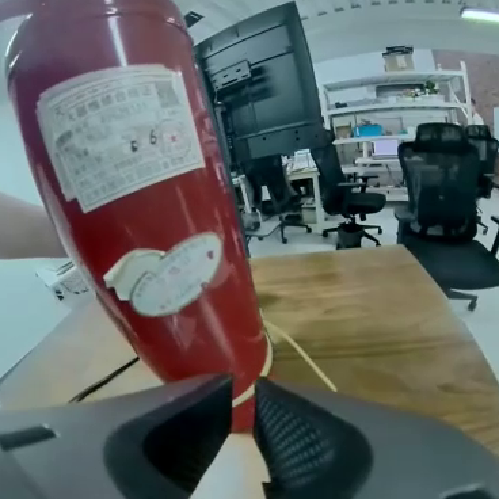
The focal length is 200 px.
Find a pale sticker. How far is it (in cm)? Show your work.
Pixel: (156, 282)
Endpoints: (115, 291), (218, 266)
Size in the image = √((218 - 115)² + (291 - 266)²) = 106 px
Actual size ≈ 6.0 cm
Distance from the camera = focal length × actual size / size in the image = 200 × 6.0 / 106 = 11.3 cm
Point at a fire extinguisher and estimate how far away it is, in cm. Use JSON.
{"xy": [111, 109], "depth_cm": 6.5}
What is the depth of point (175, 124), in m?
0.085
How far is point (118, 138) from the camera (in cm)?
7.2
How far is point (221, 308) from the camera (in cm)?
13.6
